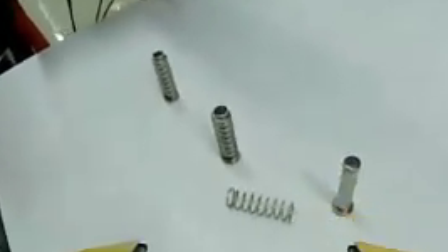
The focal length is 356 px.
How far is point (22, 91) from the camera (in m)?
0.433
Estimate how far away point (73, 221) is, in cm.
27.2
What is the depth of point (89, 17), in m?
2.428
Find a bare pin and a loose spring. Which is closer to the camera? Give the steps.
Bare pin: pixel (346, 182), depth ≈ 22.7 cm
Loose spring: pixel (259, 207), depth ≈ 26.7 cm
Compare the depths: 22.7 < 26.7
Answer: bare pin
